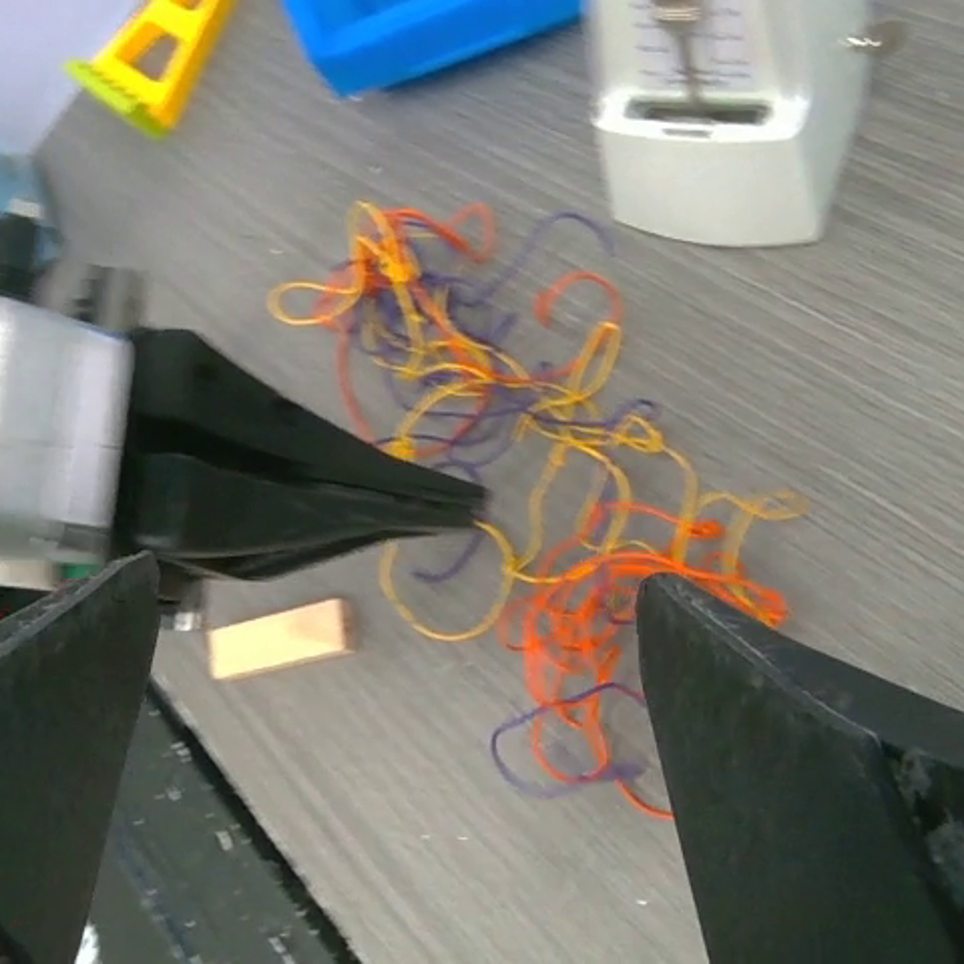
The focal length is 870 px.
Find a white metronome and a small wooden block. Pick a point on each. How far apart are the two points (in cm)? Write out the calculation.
White metronome: pixel (728, 75), depth ≈ 31.4 cm
Small wooden block: pixel (278, 641), depth ≈ 41.7 cm
Gap across the image ≈ 28.7 cm
Depth gap = 41.7 - 31.4 = 10.3 cm
Straight-line distance = √(gap across the image² + depth gap²) = √(28.7² + 10.3²) = 30.5 cm
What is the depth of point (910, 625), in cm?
31.2
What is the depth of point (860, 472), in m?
0.333
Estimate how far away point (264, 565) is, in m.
0.274
